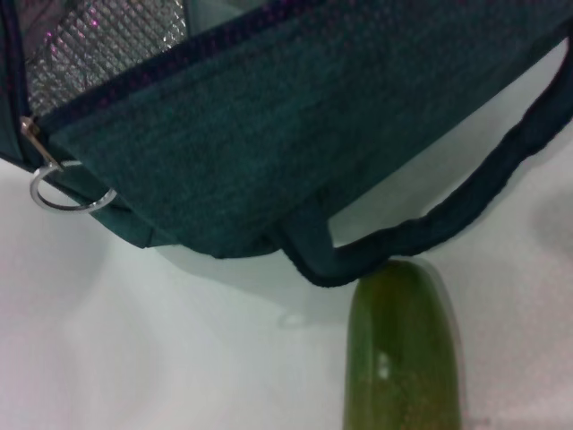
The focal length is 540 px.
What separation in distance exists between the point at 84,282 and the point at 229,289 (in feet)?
0.260

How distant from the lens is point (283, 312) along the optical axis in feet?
0.856

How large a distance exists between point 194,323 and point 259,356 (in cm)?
3.7

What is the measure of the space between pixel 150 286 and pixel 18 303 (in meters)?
0.075

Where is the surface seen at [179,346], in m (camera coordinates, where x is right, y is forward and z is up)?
(-0.056, 0.269, -0.064)

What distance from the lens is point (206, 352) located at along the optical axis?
26.5 centimetres

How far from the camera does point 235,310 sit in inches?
10.48

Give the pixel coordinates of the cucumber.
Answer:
[398, 349]

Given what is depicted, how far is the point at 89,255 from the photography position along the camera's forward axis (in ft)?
0.944

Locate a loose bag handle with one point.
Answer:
[466,205]

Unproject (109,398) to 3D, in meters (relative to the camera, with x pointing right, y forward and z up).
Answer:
(-0.091, 0.271, -0.090)

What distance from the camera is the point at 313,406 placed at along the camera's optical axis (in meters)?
0.249

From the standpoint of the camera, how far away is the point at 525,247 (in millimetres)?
248

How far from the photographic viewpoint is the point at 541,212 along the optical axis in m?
0.249

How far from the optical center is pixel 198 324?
26.9 centimetres

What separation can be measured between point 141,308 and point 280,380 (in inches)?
3.15
